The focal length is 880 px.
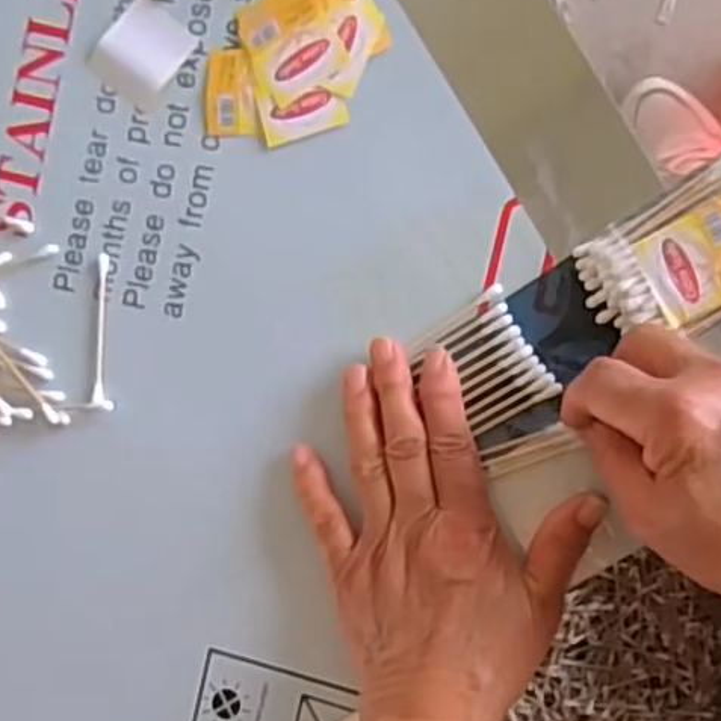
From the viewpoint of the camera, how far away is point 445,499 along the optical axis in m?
0.370

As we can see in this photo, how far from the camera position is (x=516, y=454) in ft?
1.267

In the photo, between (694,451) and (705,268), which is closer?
(694,451)

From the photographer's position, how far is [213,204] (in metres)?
0.439

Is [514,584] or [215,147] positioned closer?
[514,584]

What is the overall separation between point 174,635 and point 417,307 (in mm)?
194

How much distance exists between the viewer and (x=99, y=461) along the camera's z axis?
0.440 meters

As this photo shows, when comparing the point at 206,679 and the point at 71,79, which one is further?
the point at 71,79

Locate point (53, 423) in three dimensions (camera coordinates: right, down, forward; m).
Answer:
(-0.143, 0.032, 0.441)

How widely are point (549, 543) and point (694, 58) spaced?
0.629 m

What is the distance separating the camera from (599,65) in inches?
33.46

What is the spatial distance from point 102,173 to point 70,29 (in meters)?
0.070

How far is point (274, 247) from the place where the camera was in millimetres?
427

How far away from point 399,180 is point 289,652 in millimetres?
220

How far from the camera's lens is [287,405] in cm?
41.4

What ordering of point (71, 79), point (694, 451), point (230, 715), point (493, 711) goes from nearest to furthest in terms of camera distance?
1. point (694, 451)
2. point (493, 711)
3. point (230, 715)
4. point (71, 79)

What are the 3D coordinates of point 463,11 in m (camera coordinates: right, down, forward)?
(0.048, -0.152, 0.413)

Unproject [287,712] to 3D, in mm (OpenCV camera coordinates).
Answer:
(-34, 165, 403)

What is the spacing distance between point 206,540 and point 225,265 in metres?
0.129

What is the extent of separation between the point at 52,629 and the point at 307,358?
19.0 cm

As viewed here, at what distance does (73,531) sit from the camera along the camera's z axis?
1.450 feet

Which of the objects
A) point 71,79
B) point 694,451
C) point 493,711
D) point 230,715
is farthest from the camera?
point 71,79

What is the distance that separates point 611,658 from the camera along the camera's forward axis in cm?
74.4
